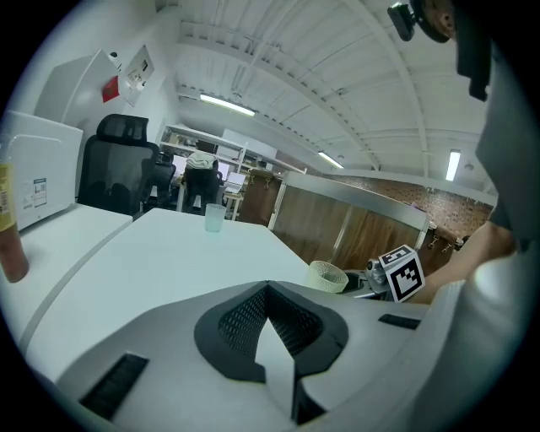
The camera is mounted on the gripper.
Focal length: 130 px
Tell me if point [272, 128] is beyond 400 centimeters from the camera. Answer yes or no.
No.

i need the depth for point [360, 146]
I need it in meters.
Roughly 2.505 meters.

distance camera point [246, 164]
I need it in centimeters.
Roughly 301.7 centimeters.

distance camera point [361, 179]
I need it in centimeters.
Roughly 368.3 centimeters.

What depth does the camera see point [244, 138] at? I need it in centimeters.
Roughly 370.7 centimeters.

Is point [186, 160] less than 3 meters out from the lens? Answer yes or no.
Yes.

